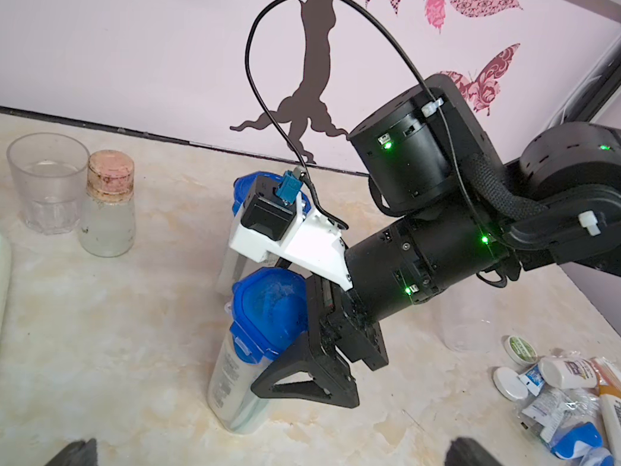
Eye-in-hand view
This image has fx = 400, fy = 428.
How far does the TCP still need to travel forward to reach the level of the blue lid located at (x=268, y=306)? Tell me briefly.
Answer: About 20.1 cm, forward only.
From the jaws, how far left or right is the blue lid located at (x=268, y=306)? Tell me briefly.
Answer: Estimate: 0.2 cm to the right.
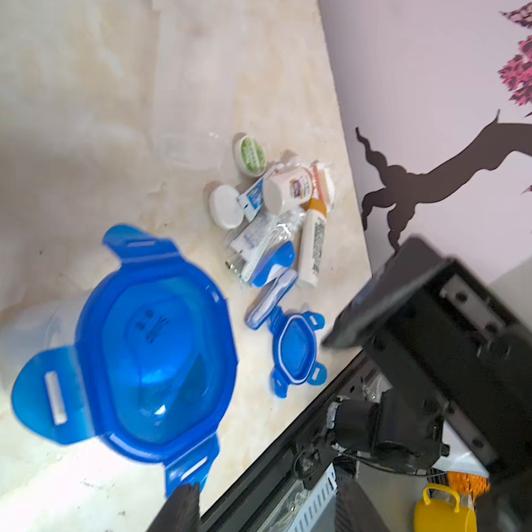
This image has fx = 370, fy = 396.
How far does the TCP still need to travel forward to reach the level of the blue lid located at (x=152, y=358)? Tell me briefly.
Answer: About 7.2 cm, forward only.
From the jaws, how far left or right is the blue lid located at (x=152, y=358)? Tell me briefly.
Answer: Estimate: 5.0 cm to the left.
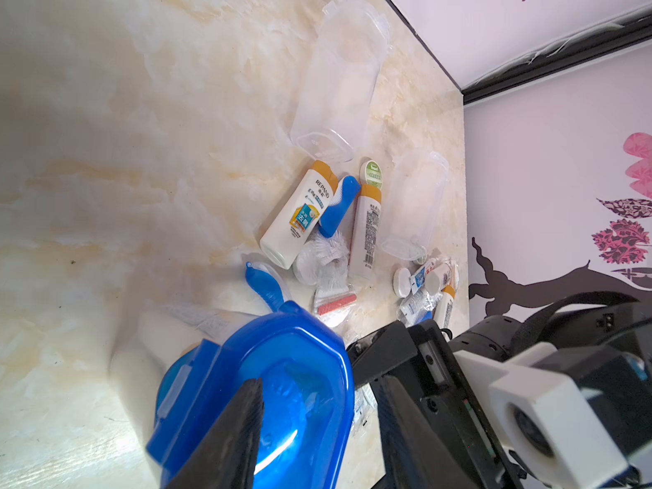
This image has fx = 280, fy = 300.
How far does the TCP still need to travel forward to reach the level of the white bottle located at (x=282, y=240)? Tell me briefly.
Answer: About 17.4 cm, forward only.
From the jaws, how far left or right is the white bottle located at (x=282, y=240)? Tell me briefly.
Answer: Estimate: 3.3 cm to the left.
